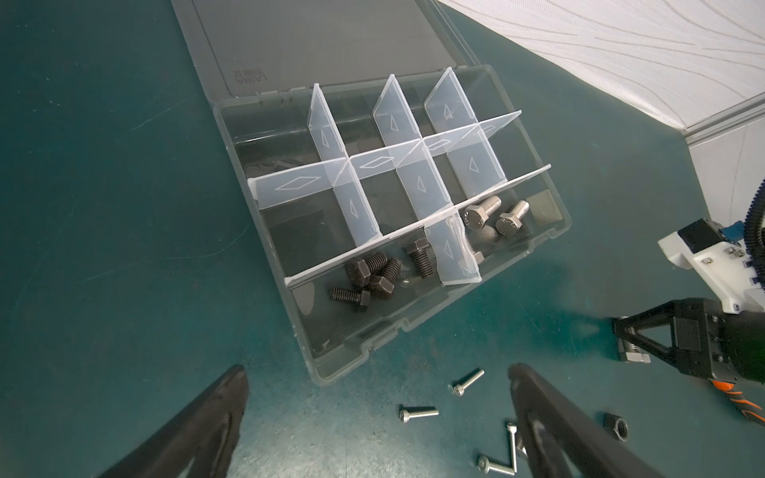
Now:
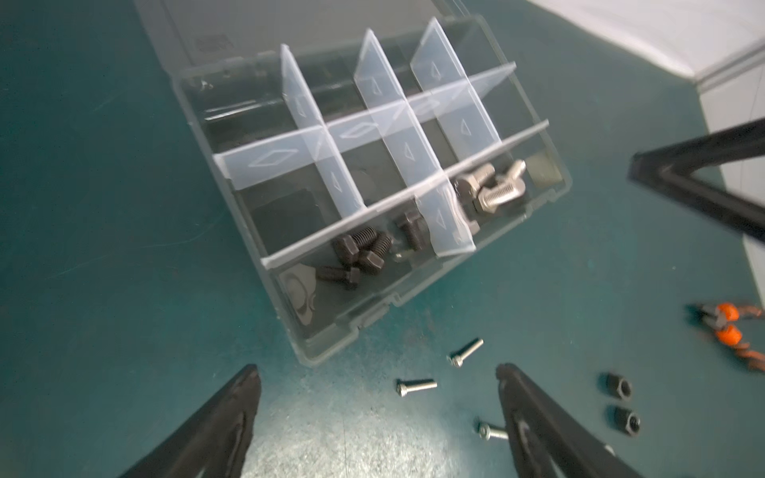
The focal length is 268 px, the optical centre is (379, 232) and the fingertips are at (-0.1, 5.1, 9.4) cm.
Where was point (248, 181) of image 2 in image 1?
[272, 202]
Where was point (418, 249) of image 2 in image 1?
[425, 276]
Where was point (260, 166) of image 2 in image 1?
[285, 189]
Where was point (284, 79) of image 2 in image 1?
[311, 112]
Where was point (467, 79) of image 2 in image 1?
[477, 122]
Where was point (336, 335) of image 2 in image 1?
[345, 357]
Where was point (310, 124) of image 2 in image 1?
[334, 155]
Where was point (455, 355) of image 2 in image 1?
[457, 384]
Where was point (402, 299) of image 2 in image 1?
[411, 325]
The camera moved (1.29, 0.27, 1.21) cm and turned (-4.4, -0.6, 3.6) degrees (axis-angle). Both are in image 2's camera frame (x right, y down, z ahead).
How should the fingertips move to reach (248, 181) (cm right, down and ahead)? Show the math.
In image 1: (272, 202)
Lens distortion: small
Corrected for the turn = (272, 202) rotated by (4.4, 0.6, -3.6) degrees = (272, 188)
Shift in x = 272 - 248 = 24 px
Pixels from centre = 272 - 379 = -107 px
Depth = (focal length × move right - pixels from centre × move ahead) / shift = (268 × 1.29 - (-107) × 1.21) / 24 = (345.72 - (-129.47)) / 24 = 475.19 / 24 = 19.8 cm
Right of the camera ≈ -9.7 cm
Down from the camera ≈ -3.5 cm
Offset = (right, down, depth) - fingertips = (-9.7, -3.5, 19.8) - (-0.1, 5.1, 9.4) = (-9.6, -8.6, 10.4) cm
Would the fingertips close on that exact spot? no
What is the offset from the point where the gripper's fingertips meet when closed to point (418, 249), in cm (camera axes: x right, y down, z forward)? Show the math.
In image 1: (425, 276)
Lens distortion: small, but non-square pixels can throw off triangulation
Depth by eye ≈ 23.9 cm
Right of the camera = (x - centre x) × depth / focal length = (418 - 379) × 23.9 / 268 = 3.5 cm
Down from the camera = (y - centre y) × depth / focal length = (249 - 232) × 23.9 / 268 = 1.5 cm
Offset = (right, down, depth) - fingertips = (3.5, 1.5, 23.9) - (-0.1, 5.1, 9.4) = (3.6, -3.6, 14.5) cm
Would the fingertips close on that exact spot? no
